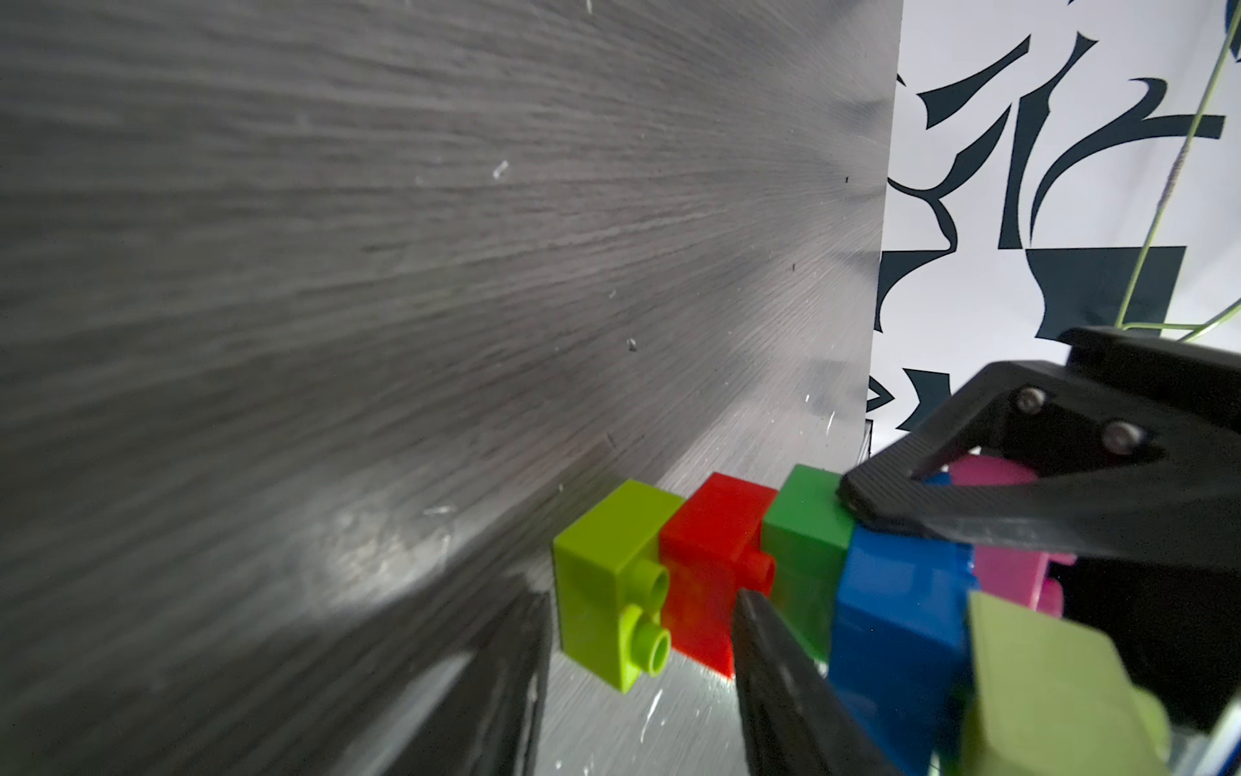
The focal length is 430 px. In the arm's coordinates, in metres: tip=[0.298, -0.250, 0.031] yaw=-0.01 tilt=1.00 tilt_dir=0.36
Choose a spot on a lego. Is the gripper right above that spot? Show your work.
Lego: pixel (715, 531)
Spot straight below the gripper: (631, 618)
Error right in the picture ≈ 0.013 m
Error up in the picture ≈ 0.017 m
Picture right, in the arm's axes = (cos(yaw), sin(yaw)) = (cos(-0.01), sin(-0.01)) = (1.000, -0.010)
Picture up, in the arm's axes = (-sin(yaw), cos(yaw)) = (0.010, 1.000)
Move = error right × picture right + error up × picture up = 0.013 × (1.000, -0.010) + 0.017 × (0.010, 1.000) = (0.013, 0.017) m
Target = tip + move = (0.298, -0.250) + (0.013, 0.017) = (0.311, -0.233) m
Distance to move = √(0.013² + 0.017²) = 0.021 m
Lined up (within 0.02 m)? 0.021 ≥ 0.02, so no
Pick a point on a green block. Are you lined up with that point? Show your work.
Green block: pixel (618, 538)
Spot straight below the gripper: (631, 618)
Error right in the picture ≈ 0.001 m
Error up in the picture ≈ 0.016 m
Picture right, in the arm's axes = (cos(yaw), sin(yaw)) = (cos(-0.01), sin(-0.01)) = (1.000, -0.010)
Picture up, in the arm's axes = (-sin(yaw), cos(yaw)) = (0.010, 1.000)
Move = error right × picture right + error up × picture up = 0.001 × (1.000, -0.010) + 0.016 × (0.010, 1.000) = (0.001, 0.016) m
Target = tip + move = (0.298, -0.250) + (0.001, 0.016) = (0.299, -0.234) m
Distance to move = √(0.001² + 0.016²) = 0.016 m
Lined up (within 0.02 m)? 0.016 < 0.02, so yes
